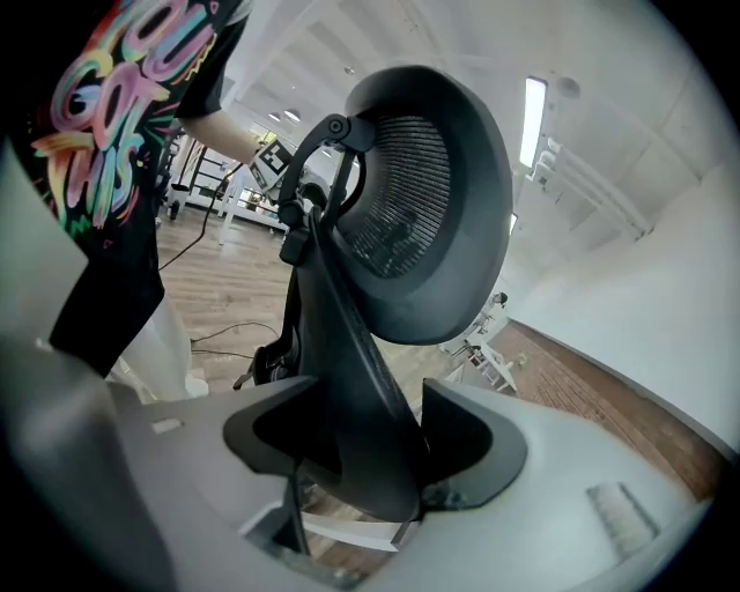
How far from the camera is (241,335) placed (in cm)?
95.0

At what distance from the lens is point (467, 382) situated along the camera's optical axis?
2.661 feet

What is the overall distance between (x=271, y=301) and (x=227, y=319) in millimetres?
433

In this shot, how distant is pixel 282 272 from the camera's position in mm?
1775

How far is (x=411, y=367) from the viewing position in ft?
6.35

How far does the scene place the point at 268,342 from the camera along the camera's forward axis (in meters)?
1.05

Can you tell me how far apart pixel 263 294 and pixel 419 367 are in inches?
74.10

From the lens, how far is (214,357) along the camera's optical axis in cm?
73.1

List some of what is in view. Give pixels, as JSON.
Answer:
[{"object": "mesh", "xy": [423, 204]}]

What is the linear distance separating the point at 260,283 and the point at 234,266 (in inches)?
12.32

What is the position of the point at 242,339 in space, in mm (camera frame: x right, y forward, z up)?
(-815, 937, -285)

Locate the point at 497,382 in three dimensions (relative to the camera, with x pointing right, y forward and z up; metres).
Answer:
(1.421, 1.597, -0.992)

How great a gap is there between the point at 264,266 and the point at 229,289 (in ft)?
1.85

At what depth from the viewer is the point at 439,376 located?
2126 mm

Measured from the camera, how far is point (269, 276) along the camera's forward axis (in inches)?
62.34
